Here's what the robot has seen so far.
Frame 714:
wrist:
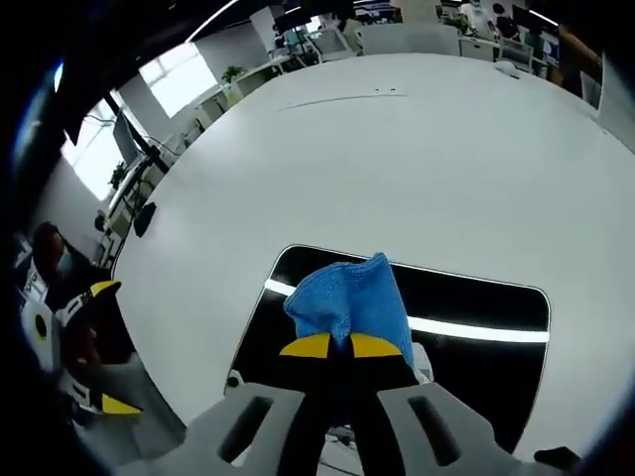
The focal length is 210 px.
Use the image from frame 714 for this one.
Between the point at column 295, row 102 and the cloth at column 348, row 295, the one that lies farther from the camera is the point at column 295, row 102.
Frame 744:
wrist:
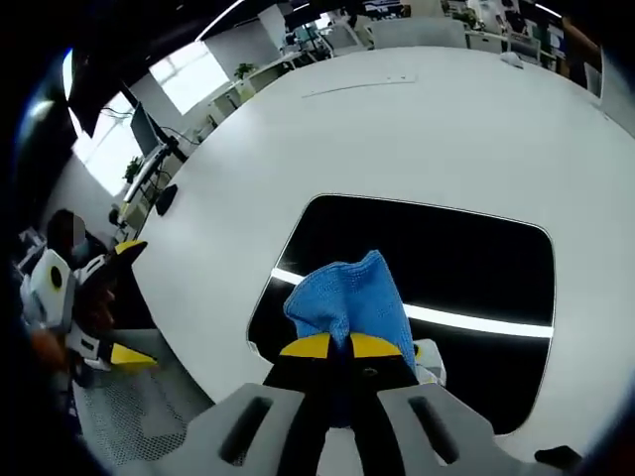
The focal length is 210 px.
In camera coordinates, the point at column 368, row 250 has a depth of 16.0cm.
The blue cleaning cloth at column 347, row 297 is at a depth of 11.6cm.
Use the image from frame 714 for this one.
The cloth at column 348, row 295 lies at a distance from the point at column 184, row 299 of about 20.5cm.
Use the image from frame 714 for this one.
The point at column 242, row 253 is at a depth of 20.5cm.
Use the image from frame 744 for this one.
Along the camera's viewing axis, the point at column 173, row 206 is 38.8cm out.
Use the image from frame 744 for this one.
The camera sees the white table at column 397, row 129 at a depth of 23.6cm.
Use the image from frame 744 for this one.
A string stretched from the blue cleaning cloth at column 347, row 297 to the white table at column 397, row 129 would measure 23.0cm.
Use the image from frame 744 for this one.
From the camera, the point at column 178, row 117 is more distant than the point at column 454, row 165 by 265.1cm.
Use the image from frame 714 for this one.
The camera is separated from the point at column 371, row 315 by 11.3cm.
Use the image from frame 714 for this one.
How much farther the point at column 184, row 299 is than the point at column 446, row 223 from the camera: 4.4cm.
